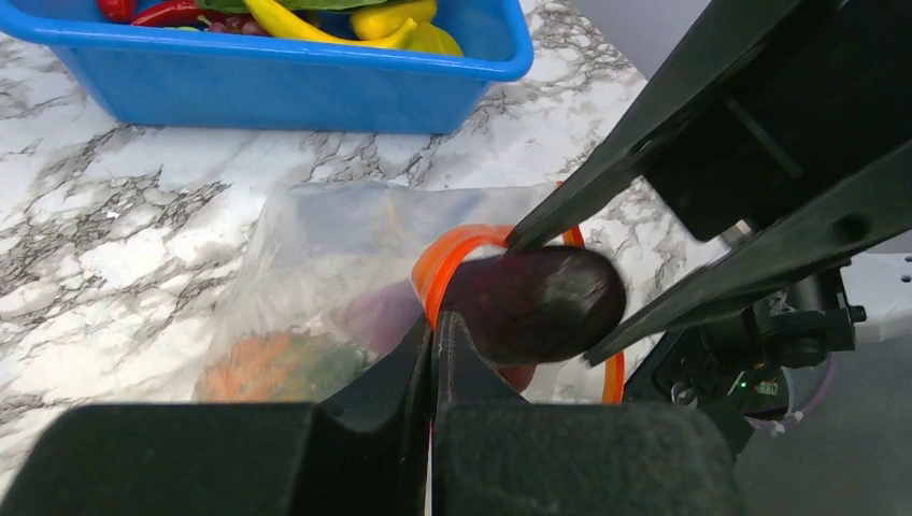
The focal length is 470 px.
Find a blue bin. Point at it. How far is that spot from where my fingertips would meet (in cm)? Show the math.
Where the fingertips would meet: at (437, 321), depth: about 14.9 cm
Blue bin: at (166, 77), depth: about 34.8 cm
Ahead = object depth - fingertip depth = 34.8 - 14.9 = 19.9 cm
Right of the fingertips: about -21.5 cm
Down from the fingertips: about -15.9 cm
Distance = sqrt(ahead^2 + right^2 + down^2) = sqrt(19.9^2 + (-21.5)^2 + (-15.9)^2) = 33.3 cm
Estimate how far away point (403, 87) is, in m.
0.408
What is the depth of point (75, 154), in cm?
38.4
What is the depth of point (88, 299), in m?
0.345
